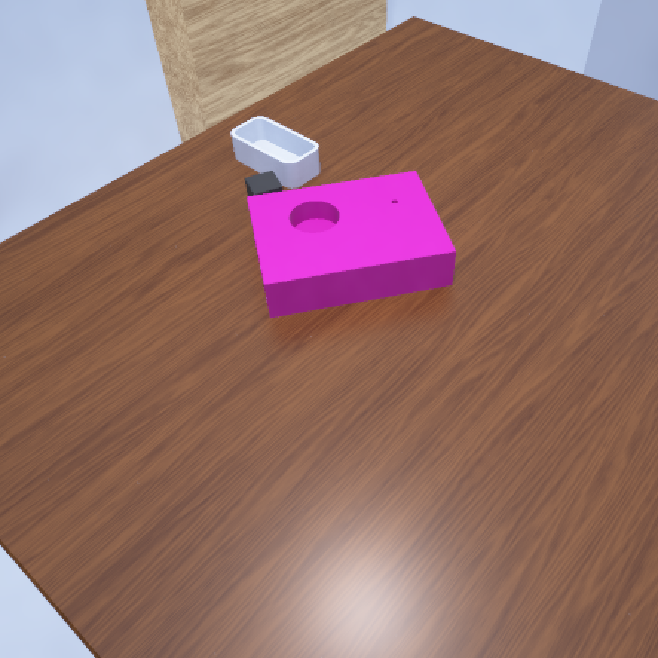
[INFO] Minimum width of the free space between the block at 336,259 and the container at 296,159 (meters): 0.050
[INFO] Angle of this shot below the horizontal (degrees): 48
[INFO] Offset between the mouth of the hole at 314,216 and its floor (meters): 0.018
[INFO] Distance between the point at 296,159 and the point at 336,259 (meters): 0.147
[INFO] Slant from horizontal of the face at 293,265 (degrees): 0
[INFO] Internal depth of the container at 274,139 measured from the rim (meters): 0.023
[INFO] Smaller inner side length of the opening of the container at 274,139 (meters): 0.036
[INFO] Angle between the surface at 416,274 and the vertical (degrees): 0
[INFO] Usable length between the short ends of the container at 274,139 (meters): 0.078
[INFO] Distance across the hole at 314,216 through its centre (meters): 0.040
